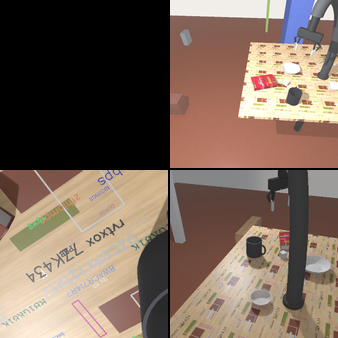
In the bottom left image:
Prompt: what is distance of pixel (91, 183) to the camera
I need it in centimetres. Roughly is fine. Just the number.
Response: 38

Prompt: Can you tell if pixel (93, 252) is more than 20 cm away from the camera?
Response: Yep.

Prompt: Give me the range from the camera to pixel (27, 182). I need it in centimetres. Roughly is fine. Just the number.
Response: 39

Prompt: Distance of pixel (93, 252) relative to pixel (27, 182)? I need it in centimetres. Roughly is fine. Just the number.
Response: 9

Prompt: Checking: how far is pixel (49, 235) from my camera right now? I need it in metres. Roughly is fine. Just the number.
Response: 0.41

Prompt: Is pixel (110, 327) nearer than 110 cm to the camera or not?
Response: Yep.

